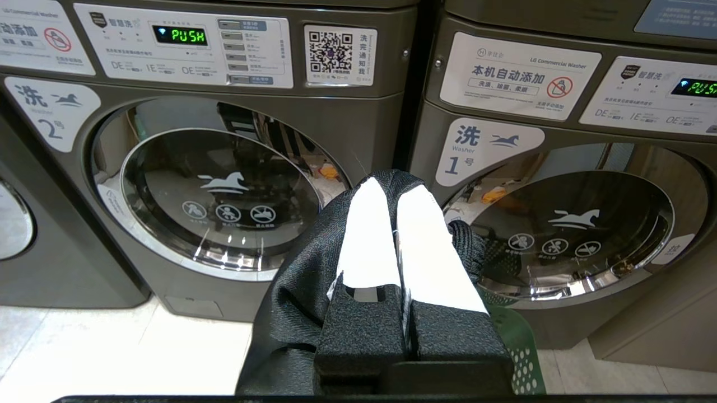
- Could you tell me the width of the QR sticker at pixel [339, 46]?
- 98 mm
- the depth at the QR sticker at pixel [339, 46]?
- 514 mm
